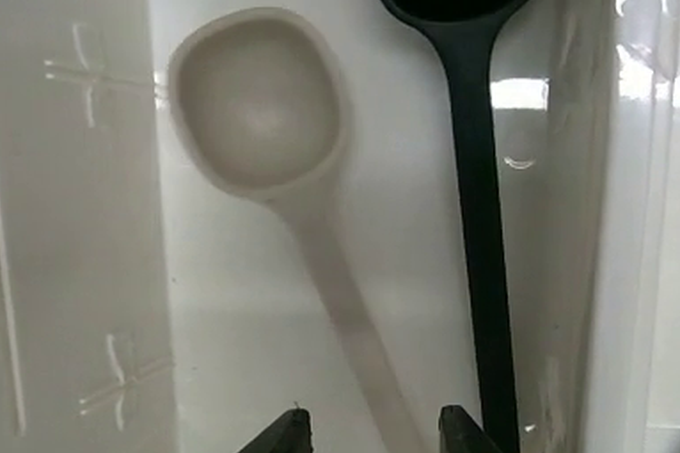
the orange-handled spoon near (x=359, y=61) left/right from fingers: not in this picture
range to the black spoon from gripper tips: 0.072 m
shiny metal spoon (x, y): not found
the pale spoon near (x=254, y=96) distance from fingertips: 0.112 m
